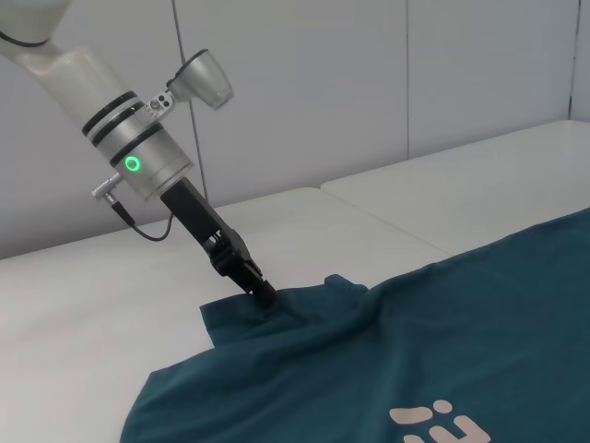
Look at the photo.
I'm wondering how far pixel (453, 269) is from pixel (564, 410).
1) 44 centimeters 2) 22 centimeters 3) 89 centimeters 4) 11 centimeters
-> 2)
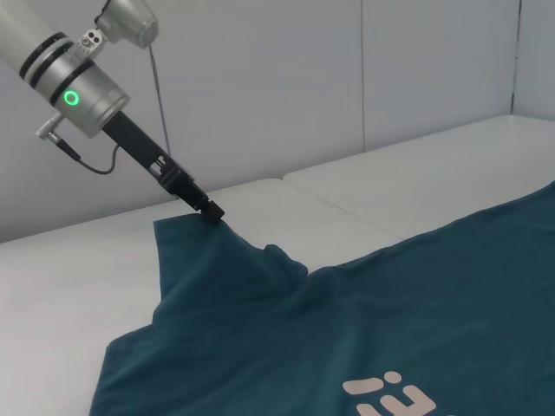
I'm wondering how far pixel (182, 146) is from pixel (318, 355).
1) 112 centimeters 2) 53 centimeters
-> 2)
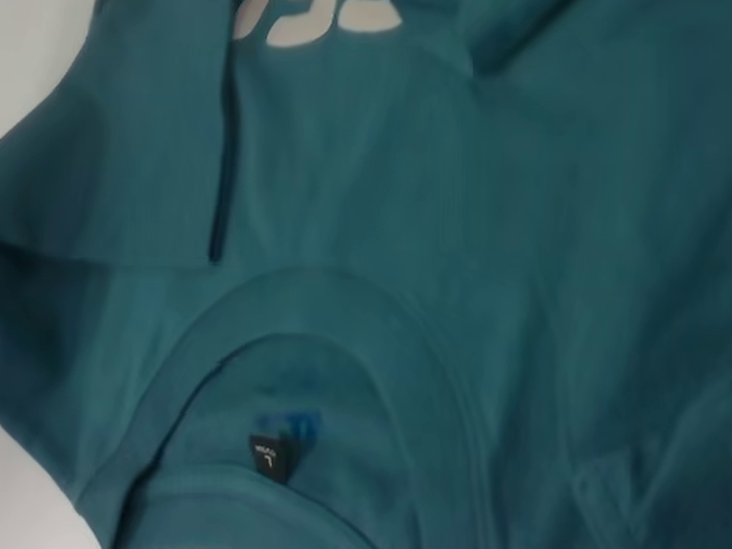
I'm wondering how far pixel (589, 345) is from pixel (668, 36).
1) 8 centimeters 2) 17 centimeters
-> 1)
